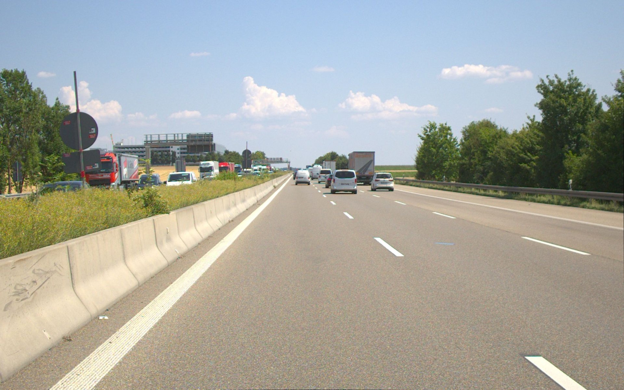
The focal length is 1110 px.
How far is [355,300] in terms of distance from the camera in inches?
543

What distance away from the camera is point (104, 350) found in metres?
9.61

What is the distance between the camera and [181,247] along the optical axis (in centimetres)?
1995

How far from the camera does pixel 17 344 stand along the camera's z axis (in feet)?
28.4

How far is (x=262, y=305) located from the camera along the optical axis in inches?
513

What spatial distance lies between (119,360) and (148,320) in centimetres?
245

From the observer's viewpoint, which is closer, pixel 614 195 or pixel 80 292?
pixel 80 292

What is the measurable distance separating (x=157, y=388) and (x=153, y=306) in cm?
486

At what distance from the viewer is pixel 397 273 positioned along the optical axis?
17363mm

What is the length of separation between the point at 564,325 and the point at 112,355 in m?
4.70

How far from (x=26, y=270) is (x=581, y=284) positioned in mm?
8947

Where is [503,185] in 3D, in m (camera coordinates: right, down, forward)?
(13.56, -0.41, 77.81)

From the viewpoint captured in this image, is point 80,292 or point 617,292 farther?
point 617,292

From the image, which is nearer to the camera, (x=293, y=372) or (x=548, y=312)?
(x=293, y=372)

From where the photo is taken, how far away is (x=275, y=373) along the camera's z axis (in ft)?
28.2

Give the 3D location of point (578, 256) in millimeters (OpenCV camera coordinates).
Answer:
(5035, 1213, 20888)

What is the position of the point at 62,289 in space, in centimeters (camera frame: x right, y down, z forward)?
(-237, 93, 1066)

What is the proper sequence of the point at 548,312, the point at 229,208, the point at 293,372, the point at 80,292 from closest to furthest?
the point at 293,372, the point at 80,292, the point at 548,312, the point at 229,208

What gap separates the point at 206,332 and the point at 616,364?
3.89 metres

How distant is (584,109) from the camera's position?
225ft

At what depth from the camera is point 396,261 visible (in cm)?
1992

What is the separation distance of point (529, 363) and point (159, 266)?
8.44m

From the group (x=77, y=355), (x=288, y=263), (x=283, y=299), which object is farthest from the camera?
(x=288, y=263)
